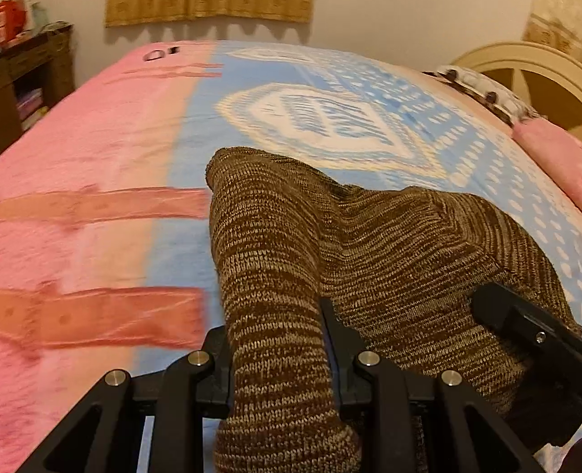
Relative to the camera, the spot at (165, 363) sits at a depth of 123 millimeters.
Straight-line distance, the spot at (135, 286) to the patterned pillow at (482, 89): 1475 millimeters.
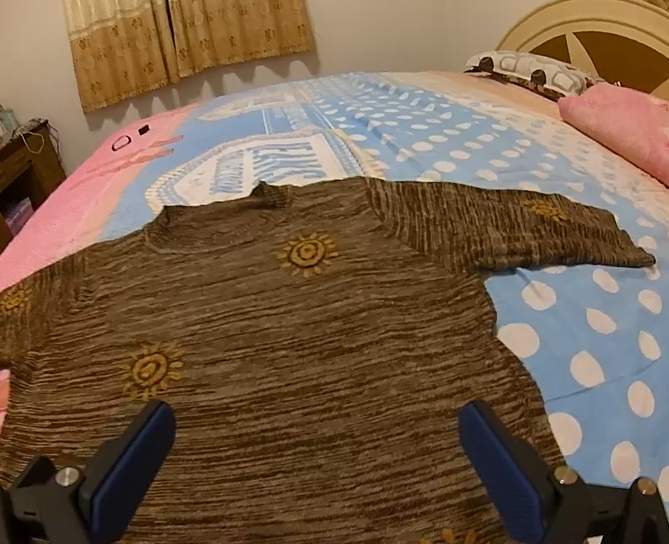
Relative to the camera, the spot at (511, 58) sits at a depth of 983 millimeters.
Straight-line distance, the spot at (600, 296) to the spot at (563, 200): 159 millimeters.
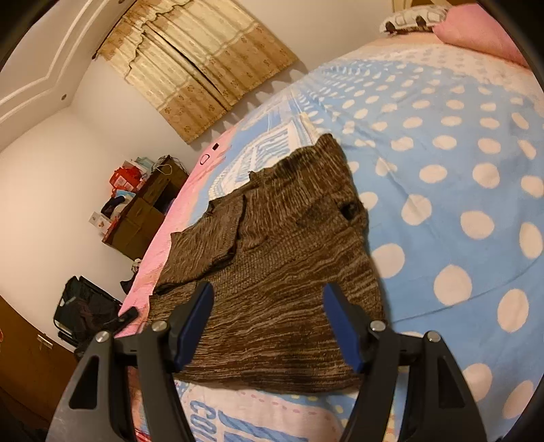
Relative to the camera, the brown cabinet at (142, 211) sits at a depth of 1644 millimeters.
Straight-line distance, the garment at (282, 268) to the brown cabinet at (142, 211): 1842 millimeters.
